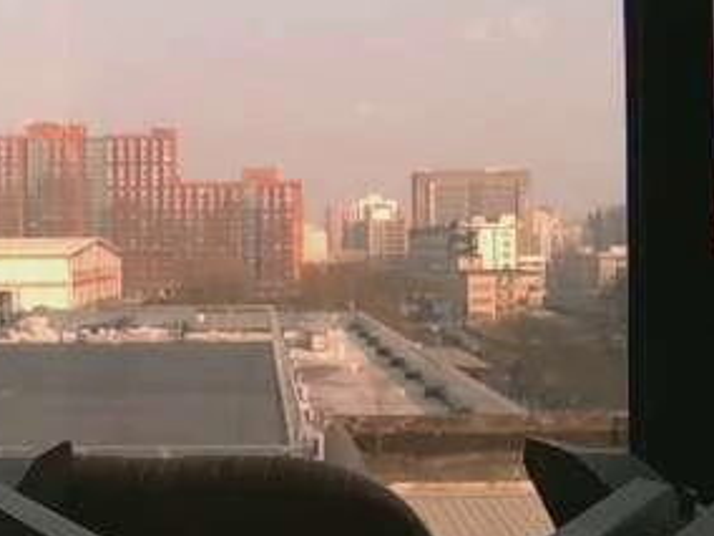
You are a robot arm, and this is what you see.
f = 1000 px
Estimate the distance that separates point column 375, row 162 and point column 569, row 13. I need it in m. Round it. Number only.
0.3
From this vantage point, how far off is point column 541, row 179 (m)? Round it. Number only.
1.4
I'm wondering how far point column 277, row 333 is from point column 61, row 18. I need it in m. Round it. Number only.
0.5
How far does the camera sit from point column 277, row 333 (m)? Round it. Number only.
1.4
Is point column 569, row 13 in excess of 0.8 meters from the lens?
yes
